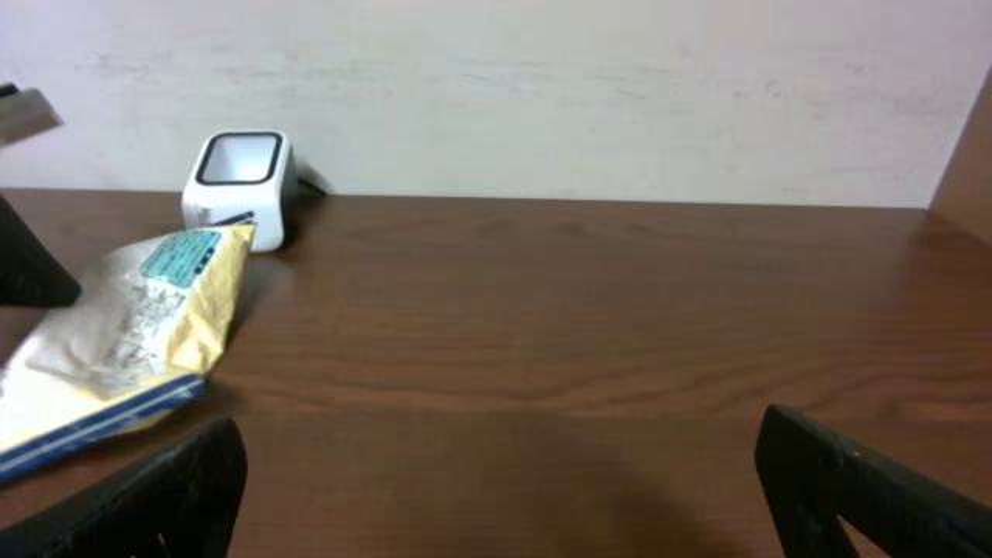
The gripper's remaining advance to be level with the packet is 0.176 m.
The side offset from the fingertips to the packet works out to 0.228 m left.
